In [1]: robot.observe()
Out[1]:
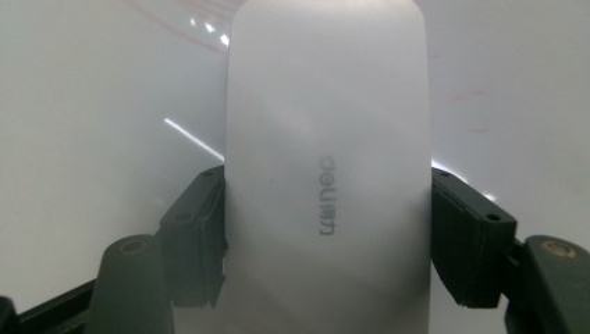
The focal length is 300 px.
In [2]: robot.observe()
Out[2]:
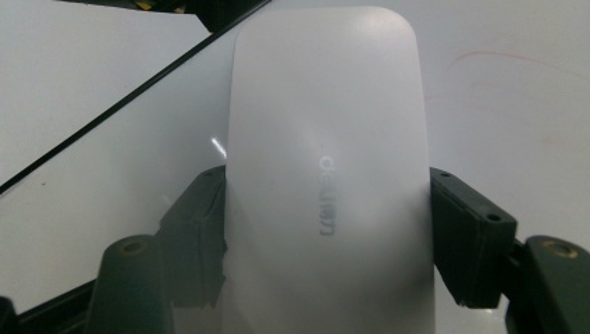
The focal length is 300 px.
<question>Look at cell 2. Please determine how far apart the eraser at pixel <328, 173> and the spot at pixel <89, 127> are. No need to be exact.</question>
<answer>4 inches</answer>
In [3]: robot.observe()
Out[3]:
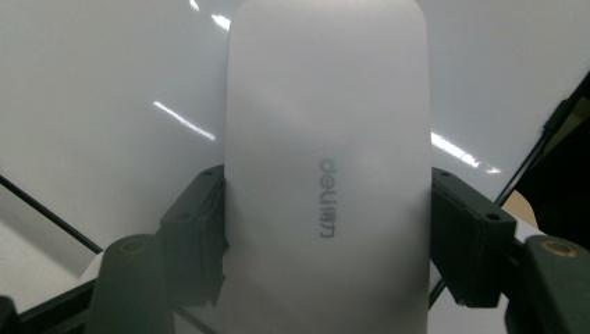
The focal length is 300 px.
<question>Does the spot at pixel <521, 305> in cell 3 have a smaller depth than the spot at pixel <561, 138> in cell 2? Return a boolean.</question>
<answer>true</answer>
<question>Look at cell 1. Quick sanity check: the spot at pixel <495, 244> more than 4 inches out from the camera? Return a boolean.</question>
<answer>false</answer>
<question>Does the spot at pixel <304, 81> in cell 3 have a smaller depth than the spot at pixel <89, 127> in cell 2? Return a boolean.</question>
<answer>true</answer>
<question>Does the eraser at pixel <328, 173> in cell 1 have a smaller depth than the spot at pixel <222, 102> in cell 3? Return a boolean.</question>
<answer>true</answer>
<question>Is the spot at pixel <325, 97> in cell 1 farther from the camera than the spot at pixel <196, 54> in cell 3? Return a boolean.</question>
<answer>false</answer>
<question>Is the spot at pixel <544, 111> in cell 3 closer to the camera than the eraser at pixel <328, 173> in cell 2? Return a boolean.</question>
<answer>false</answer>
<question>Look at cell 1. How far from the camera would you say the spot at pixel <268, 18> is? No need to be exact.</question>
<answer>4 inches</answer>
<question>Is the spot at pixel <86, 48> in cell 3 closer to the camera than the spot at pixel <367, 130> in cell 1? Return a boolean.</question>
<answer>false</answer>
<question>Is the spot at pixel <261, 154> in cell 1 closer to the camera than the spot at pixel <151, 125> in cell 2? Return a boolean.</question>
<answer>true</answer>
